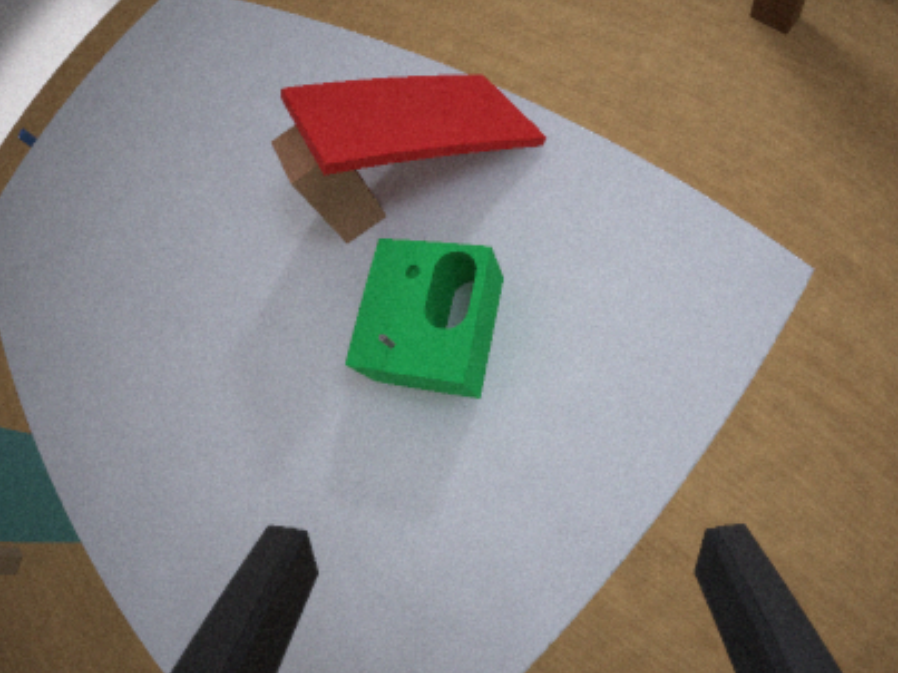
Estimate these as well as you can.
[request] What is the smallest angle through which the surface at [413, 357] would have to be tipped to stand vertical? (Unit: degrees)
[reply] 90°
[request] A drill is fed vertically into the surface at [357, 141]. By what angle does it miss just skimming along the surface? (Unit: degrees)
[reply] 56°
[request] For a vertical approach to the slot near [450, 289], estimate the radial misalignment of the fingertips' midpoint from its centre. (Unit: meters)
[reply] 0.16 m
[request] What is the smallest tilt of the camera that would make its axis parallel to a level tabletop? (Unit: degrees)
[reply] 67°
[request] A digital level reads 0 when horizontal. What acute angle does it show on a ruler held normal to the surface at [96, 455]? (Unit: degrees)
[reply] 90°
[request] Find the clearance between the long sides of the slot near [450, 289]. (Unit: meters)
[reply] 0.03 m
